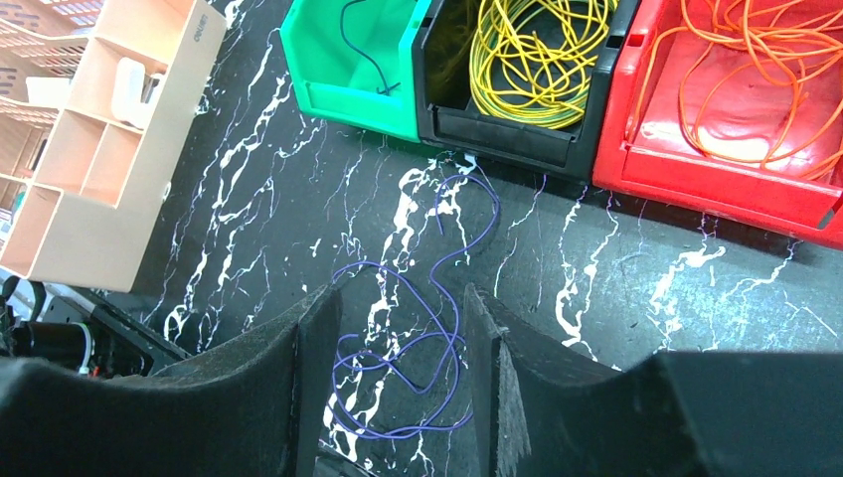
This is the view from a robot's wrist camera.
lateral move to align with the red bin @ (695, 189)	right by 5.8 in
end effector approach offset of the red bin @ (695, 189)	3.0 in
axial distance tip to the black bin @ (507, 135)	5.4 in
